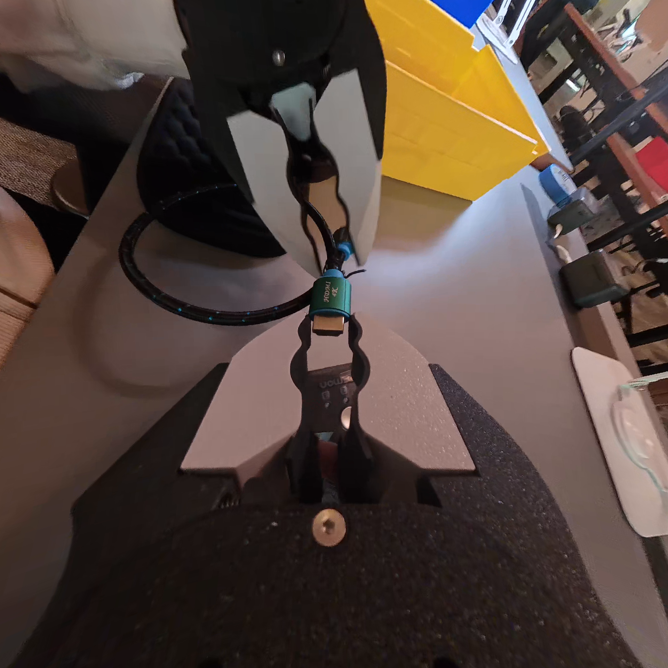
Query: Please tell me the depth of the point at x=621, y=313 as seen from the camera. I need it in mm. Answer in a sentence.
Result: I'd estimate 2335mm.
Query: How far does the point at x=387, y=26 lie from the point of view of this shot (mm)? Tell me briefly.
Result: Approximately 361mm.
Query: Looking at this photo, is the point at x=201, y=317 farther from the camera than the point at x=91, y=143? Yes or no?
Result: no
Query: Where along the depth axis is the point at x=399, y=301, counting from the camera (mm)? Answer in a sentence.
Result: That's 280mm.
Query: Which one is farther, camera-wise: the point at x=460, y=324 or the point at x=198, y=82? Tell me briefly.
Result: Looks like the point at x=460, y=324.
